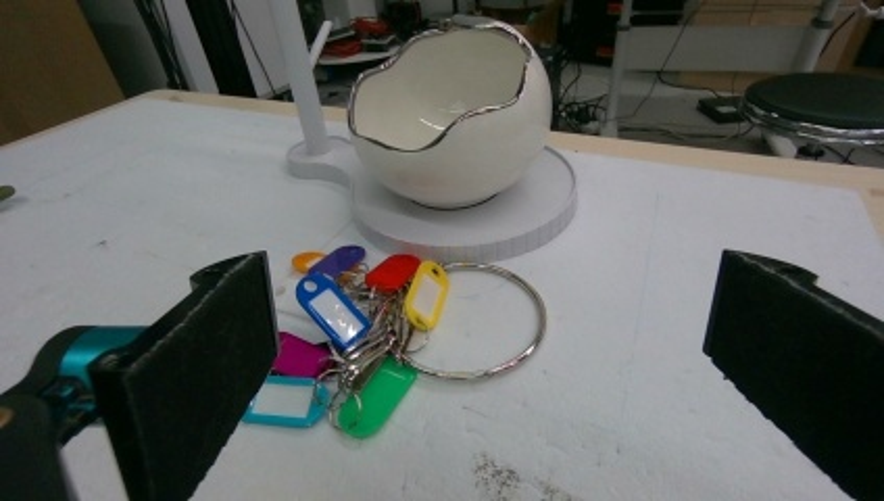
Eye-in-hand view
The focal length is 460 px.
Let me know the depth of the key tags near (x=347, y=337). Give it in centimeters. roughly 22.9 centimeters
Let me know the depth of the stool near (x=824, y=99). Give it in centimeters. roughly 89.3 centimeters
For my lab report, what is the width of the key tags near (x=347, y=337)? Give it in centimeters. roughly 2.0 centimeters
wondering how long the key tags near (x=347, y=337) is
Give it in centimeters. roughly 4.3 centimeters
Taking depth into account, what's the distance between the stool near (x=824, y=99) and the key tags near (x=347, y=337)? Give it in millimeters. roughly 1100 millimeters
